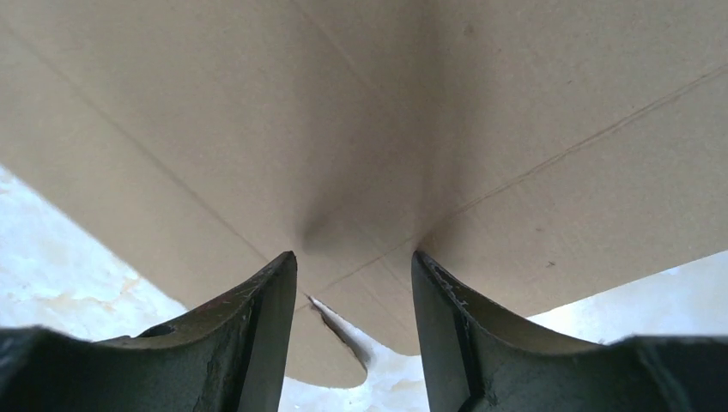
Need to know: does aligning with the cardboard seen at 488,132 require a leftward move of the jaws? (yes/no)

No.

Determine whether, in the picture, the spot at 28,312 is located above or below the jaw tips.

Below.

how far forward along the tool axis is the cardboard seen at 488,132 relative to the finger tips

1.8 centimetres.

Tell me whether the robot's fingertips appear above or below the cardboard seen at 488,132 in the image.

Below.

